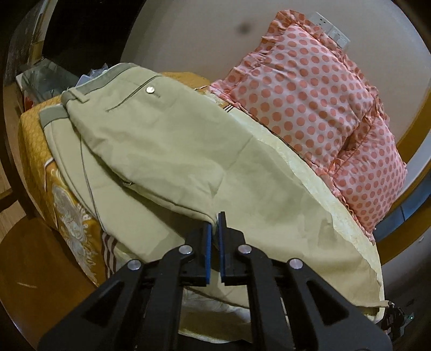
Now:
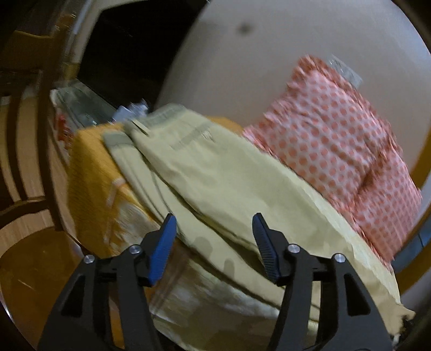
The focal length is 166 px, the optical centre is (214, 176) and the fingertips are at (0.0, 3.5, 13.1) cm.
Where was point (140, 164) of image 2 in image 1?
[68, 137]
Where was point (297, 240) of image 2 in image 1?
[262, 212]
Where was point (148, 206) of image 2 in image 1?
[69, 185]
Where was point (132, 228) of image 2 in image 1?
[65, 210]
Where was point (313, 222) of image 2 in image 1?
[284, 188]
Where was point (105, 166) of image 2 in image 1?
[38, 148]
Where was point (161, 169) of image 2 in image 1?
[88, 139]
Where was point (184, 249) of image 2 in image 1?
[106, 233]
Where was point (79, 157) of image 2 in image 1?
[24, 141]
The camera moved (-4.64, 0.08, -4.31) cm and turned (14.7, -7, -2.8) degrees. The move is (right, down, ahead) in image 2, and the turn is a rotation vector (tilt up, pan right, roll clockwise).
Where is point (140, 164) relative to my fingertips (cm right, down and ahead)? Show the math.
Match in image 1: (68, 137)
Lens distortion: too large to triangulate
Depth by eye ≈ 18.9 cm
Right of the camera ≈ -9.2 cm
Down from the camera ≈ -1.5 cm
Offset = (right, down, depth) - fingertips = (-9.2, -1.5, 18.9) - (0.0, 3.5, 13.1) = (-9.2, -5.0, 5.8) cm
Would the fingertips close on that exact spot? no
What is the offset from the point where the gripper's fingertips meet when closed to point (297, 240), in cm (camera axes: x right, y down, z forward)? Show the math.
Match in image 1: (262, 212)
Lens distortion: too large to triangulate
Depth by eye ≈ 22.8 cm
Right of the camera ≈ 13.3 cm
Down from the camera ≈ 10.2 cm
Offset = (right, down, depth) - fingertips = (13.3, 10.2, 22.8) - (0.0, 3.5, 13.1) = (13.3, 6.7, 9.7) cm
Would the fingertips close on that exact spot? no
